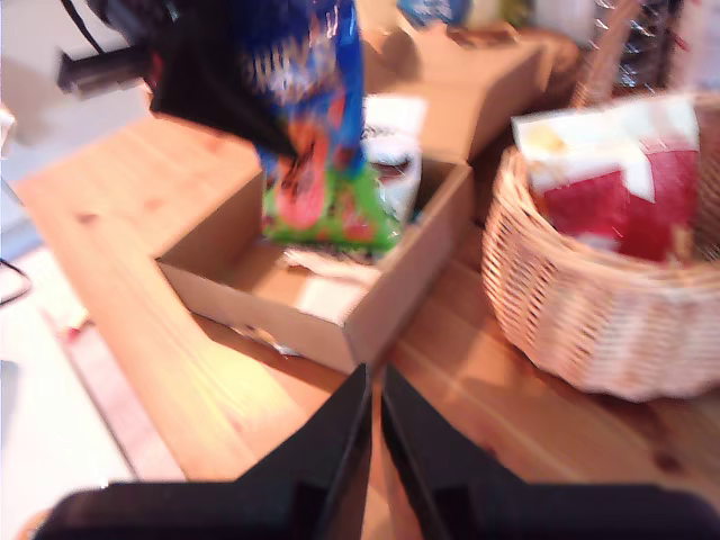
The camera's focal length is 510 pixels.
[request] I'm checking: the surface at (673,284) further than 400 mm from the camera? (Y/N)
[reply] N
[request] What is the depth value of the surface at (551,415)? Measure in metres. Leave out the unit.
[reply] 0.334
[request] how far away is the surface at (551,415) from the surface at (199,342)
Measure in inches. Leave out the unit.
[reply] 11.4
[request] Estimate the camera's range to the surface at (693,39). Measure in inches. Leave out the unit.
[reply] 20.4
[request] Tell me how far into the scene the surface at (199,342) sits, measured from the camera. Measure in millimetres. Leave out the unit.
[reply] 442
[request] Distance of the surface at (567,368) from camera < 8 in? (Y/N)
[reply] N
